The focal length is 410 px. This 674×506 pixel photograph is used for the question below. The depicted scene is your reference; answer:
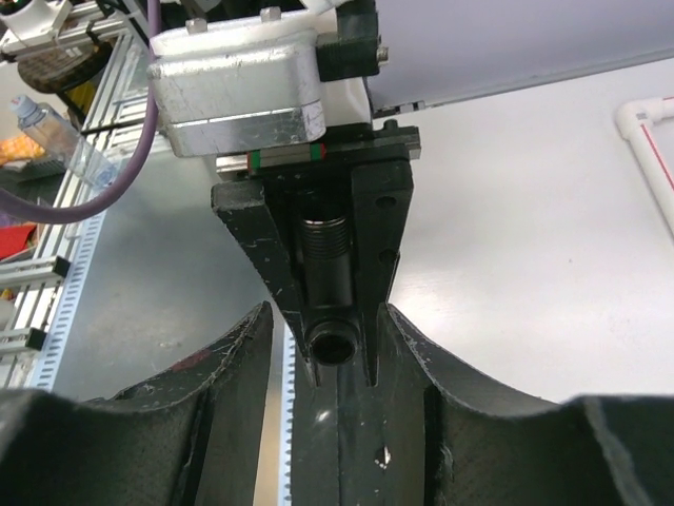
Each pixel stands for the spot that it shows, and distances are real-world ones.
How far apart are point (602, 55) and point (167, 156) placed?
75.1 cm

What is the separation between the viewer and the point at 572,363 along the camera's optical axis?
16.93 inches

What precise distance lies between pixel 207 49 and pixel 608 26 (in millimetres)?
742

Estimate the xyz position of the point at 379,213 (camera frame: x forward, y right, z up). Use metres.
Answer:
(0.156, 0.016, 0.016)

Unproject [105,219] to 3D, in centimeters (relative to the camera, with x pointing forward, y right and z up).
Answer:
(70.2, -39.6, 6.3)

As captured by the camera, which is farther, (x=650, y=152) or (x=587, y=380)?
(x=650, y=152)

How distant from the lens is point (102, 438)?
4.2 centimetres

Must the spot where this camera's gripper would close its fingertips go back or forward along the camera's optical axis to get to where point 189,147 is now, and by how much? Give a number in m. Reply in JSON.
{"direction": "back", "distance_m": 0.035}

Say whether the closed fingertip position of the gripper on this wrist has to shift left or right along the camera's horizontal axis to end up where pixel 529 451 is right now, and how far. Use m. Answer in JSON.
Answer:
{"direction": "right", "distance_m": 0.024}

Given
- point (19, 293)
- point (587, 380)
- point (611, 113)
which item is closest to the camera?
point (587, 380)

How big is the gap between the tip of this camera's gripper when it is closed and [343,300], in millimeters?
44

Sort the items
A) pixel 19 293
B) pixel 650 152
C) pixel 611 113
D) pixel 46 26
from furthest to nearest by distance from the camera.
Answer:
pixel 46 26 → pixel 19 293 → pixel 611 113 → pixel 650 152

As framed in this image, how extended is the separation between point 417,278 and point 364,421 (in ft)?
0.593

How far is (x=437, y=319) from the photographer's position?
1.598 feet

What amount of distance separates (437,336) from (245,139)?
413mm

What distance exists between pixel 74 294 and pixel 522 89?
76.3 cm

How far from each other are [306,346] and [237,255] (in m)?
0.419

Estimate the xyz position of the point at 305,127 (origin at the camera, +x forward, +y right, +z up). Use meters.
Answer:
(0.108, -0.008, 0.034)

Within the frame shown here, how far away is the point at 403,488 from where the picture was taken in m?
0.094

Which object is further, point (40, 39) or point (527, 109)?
point (40, 39)

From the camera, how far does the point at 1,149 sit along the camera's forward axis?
2.126m

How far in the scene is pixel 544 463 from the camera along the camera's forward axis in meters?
0.040

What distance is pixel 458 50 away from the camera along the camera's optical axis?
0.647 m

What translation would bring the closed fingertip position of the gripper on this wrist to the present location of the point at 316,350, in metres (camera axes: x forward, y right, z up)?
(0.052, -0.006, -0.025)

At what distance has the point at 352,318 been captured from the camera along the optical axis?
0.646 ft

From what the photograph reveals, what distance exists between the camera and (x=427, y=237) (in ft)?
1.782
